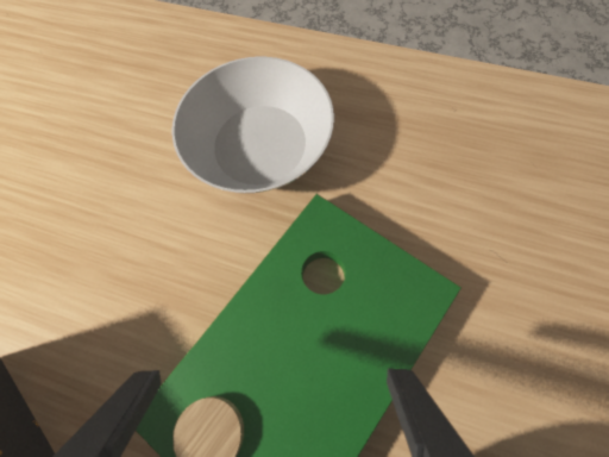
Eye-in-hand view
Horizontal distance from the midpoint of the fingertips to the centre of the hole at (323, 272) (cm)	4.8 centimetres
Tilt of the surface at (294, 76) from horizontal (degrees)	62 degrees
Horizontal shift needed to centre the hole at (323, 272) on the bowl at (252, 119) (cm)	9.0 centimetres
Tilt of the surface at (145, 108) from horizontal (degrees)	0 degrees
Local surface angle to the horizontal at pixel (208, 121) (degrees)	52 degrees
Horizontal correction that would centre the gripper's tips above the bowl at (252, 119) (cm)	12.9 centimetres
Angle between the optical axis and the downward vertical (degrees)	21 degrees
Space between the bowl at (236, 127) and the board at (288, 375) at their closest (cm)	1.3 centimetres
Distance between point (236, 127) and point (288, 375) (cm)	14.6 centimetres
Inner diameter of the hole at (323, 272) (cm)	2.2 centimetres
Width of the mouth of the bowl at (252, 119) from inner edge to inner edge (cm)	8.6 centimetres
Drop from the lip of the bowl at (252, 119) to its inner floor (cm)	2.3 centimetres
